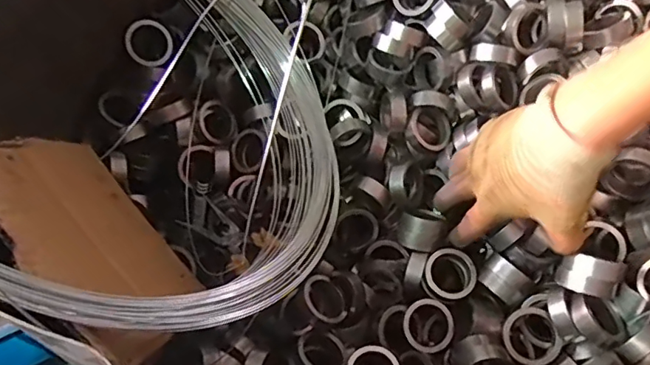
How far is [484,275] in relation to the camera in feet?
1.384

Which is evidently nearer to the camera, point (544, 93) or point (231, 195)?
point (544, 93)

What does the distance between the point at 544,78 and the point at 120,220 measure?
0.392 metres

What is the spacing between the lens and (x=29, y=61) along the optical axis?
0.429 metres

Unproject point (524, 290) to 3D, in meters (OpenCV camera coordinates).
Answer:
(0.164, 0.088, 0.404)

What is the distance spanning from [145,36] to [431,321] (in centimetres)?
40.3

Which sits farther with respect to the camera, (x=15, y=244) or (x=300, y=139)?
(x=300, y=139)

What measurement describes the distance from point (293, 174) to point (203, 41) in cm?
16.5

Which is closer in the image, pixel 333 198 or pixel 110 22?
pixel 333 198

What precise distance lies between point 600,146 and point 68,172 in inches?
15.18

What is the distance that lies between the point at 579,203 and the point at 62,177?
376 millimetres

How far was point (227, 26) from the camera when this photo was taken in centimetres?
51.9

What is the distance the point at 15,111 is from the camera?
41.2cm

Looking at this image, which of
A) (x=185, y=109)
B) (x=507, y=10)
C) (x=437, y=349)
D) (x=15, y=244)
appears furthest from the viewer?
(x=185, y=109)

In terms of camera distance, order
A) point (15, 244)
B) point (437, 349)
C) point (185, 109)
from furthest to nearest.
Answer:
point (185, 109)
point (437, 349)
point (15, 244)

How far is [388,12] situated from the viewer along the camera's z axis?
513mm

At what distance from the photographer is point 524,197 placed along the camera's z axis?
347mm

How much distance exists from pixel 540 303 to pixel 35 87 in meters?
0.444

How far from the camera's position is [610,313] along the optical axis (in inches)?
15.10

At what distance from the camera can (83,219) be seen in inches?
15.26

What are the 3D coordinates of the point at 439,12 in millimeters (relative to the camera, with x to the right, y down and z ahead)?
(107, -158, 471)

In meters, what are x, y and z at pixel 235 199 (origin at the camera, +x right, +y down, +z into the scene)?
(-0.088, 0.017, 0.511)

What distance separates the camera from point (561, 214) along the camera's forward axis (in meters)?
0.335
